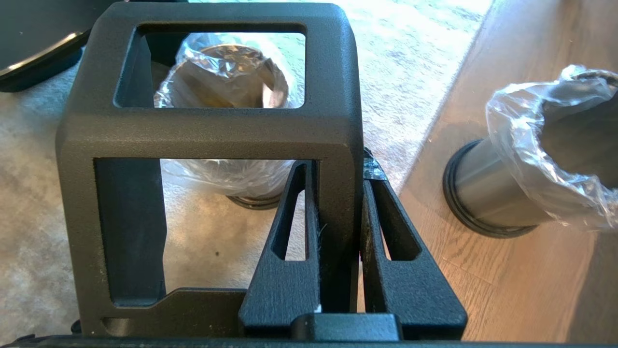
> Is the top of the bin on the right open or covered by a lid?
Open, with no lid
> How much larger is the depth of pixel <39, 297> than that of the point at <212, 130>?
Approximately 22.6 in.
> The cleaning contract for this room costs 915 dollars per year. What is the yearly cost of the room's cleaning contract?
The cleaning contract costs 915 dollars per year.
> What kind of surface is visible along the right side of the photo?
It is a brown floor that looks like wood.
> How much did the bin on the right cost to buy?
Can't tell from the photo
